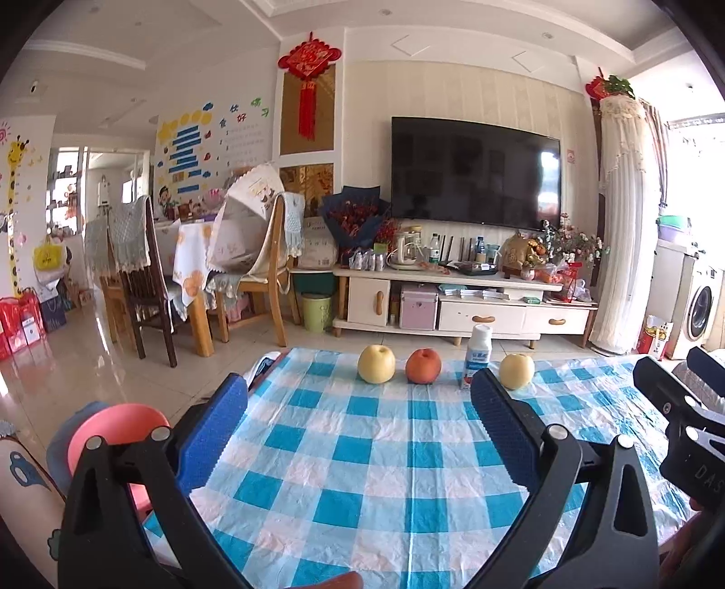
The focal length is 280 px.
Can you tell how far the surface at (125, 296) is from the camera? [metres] 1.220 metres
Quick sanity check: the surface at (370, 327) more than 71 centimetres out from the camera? yes
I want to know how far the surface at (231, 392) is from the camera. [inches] 3.7 inches
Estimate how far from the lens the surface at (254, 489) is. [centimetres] 28.7 centimetres
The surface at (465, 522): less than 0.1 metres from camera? no
